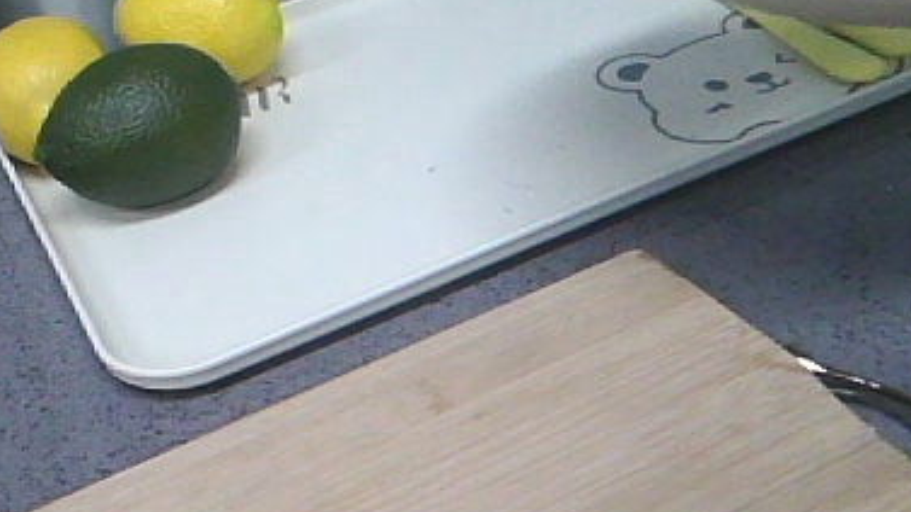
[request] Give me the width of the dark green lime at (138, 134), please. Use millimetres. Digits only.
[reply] 77
